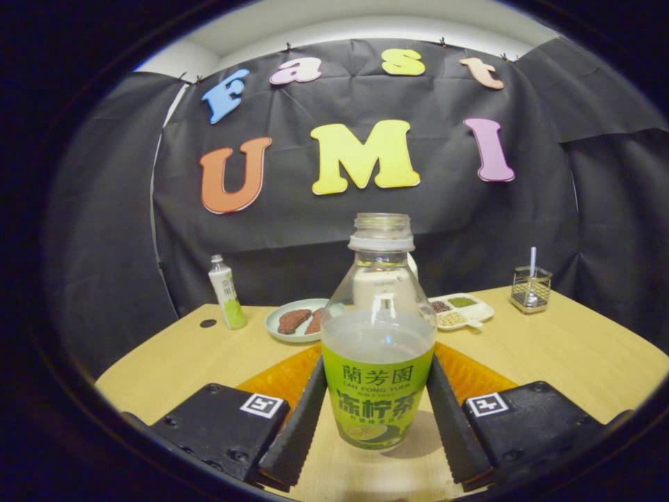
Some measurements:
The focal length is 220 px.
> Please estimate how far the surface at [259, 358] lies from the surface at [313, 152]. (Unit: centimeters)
About 68.3 centimeters apart.
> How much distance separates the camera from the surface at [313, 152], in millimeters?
Close to 678 millimeters.
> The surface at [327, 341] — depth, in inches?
4.3 inches or so.
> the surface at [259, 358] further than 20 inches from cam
nope
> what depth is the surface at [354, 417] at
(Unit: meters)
Depth: 0.102 meters.
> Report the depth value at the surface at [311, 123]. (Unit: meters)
It's about 0.672 meters away.
